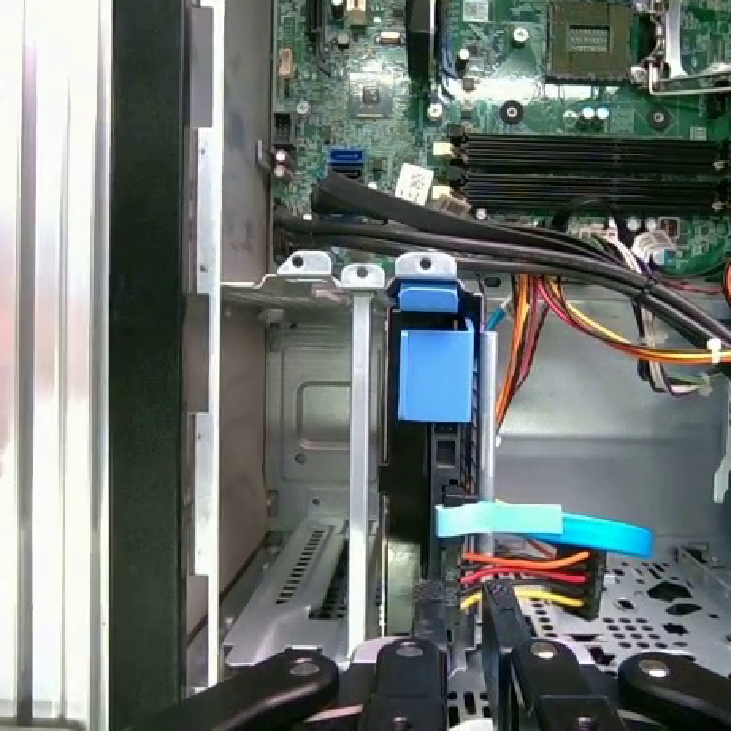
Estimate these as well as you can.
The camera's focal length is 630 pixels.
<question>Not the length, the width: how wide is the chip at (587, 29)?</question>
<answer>42mm</answer>
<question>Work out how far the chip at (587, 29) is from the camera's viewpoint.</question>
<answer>314mm</answer>
